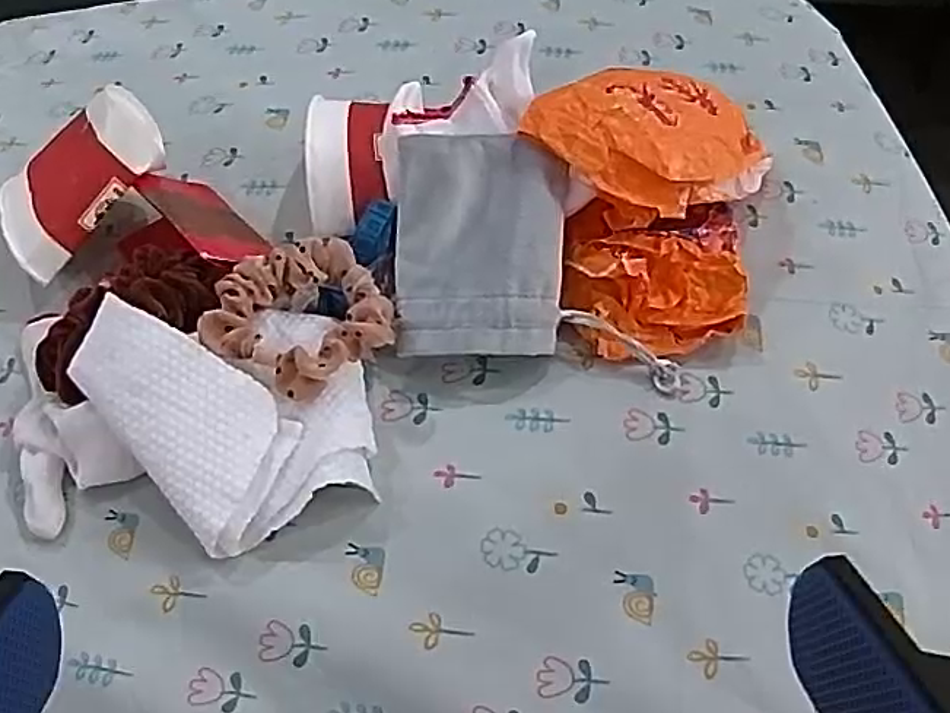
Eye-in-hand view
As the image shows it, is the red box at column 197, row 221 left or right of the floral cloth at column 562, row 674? Left.
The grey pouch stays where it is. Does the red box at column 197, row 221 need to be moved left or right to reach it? Right.
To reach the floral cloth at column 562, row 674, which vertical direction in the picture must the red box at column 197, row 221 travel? Down.
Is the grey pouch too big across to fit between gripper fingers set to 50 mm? Yes.
